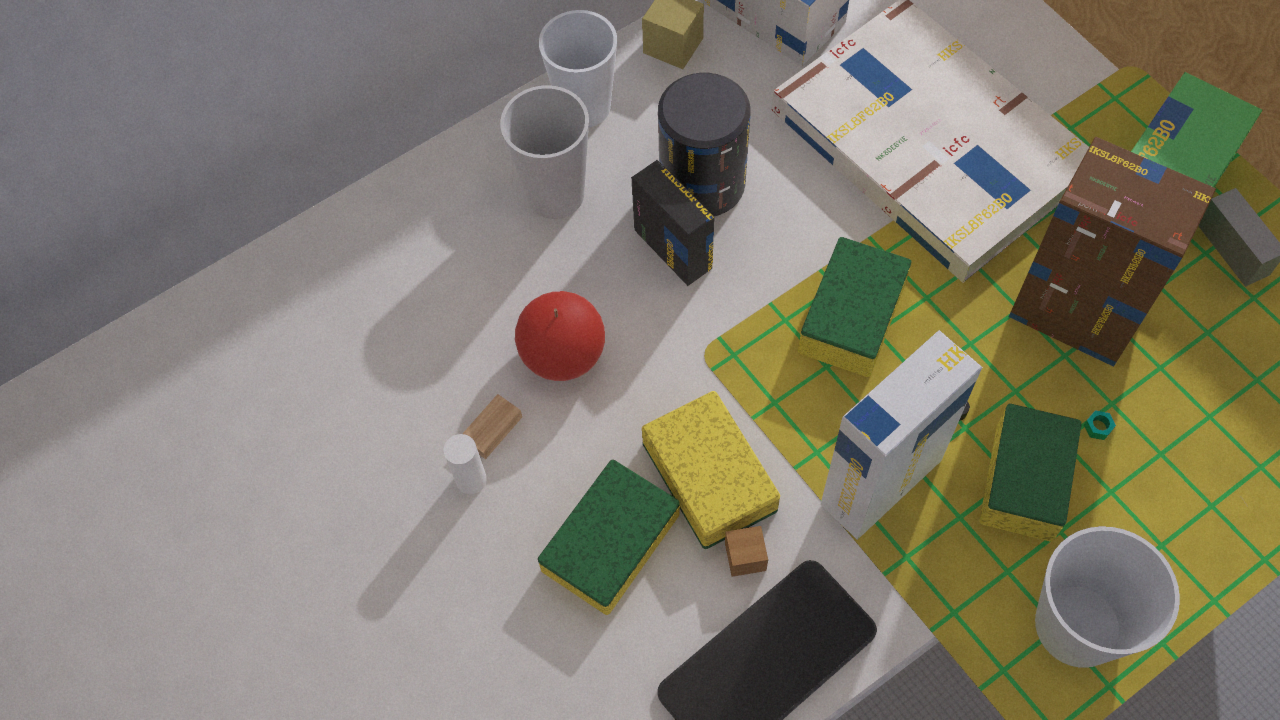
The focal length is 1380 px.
- Please verify whether the lens is less than 0.5 m from the nut at (1094, 430).
A: Yes
B: No
- B
- how far away is the box at (1110, 250) from the camera in this shot
A: 1.968 m
B: 0.986 m
- B
- How much distance separates the camera from the surface at (770, 505)?
A: 2.083 m
B: 1.033 m
C: 1.467 m
- B
- Would you say the surface at (550, 134) lies more than 0.9 m from where the camera is?
A: Yes
B: No
- A
